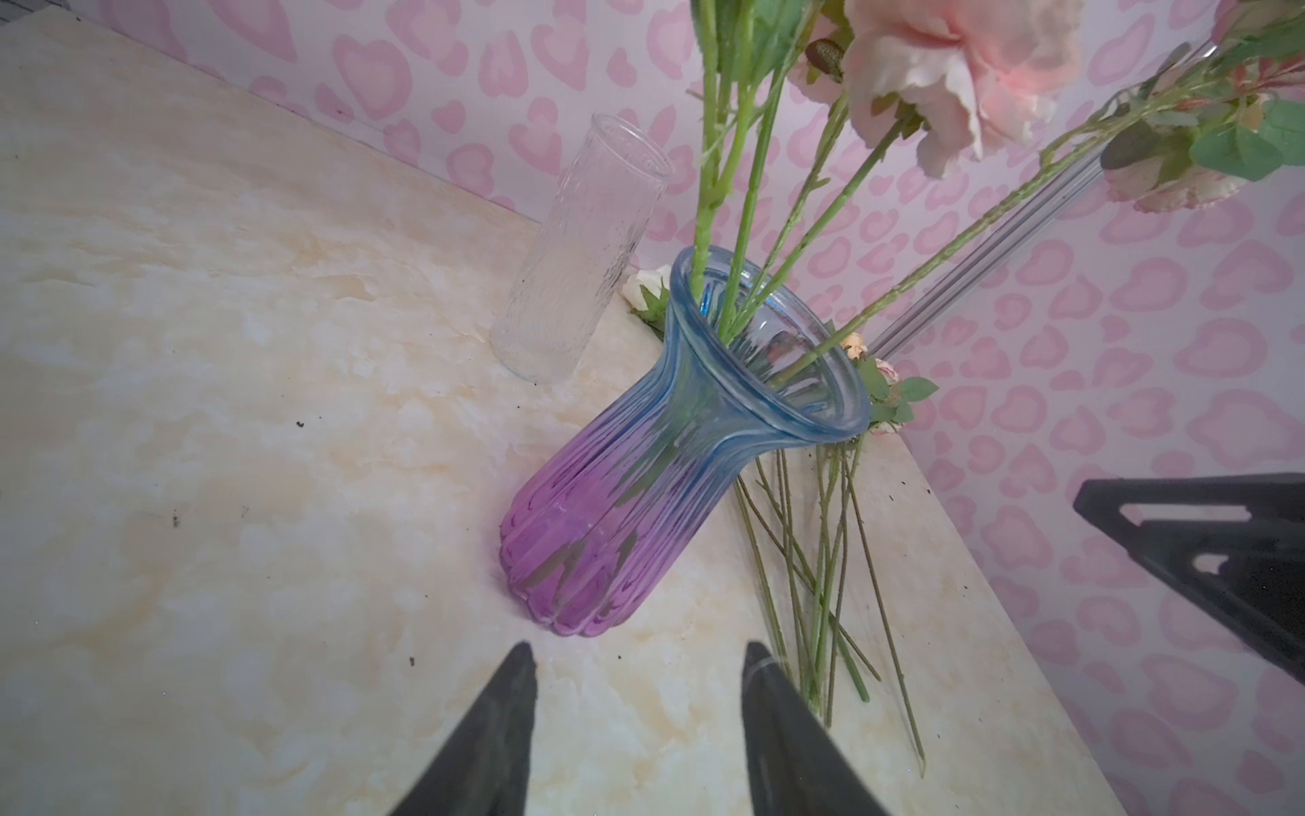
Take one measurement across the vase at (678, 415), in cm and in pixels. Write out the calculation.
True size: about 22.0 cm
Edge pixels: (500, 558), (810, 310)
Size in the image = sqrt((810 - 500)^2 + (558 - 310)^2) = 397 px
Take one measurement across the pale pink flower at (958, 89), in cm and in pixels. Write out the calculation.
True size: about 6.7 cm
Edge pixels: (845, 89), (1060, 89)
Size in the image = 1060 - 845 = 215 px
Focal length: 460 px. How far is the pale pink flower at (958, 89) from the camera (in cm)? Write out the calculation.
Depth = focal length * true size / size in the image = 460 * 6.7 / 215 = 14.3 cm
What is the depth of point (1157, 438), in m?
0.589
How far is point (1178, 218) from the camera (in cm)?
60.9
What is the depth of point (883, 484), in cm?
65.9
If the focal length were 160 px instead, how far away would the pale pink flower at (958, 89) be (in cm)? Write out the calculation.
Depth = focal length * true size / size in the image = 160 * 6.7 / 215 = 5.0 cm
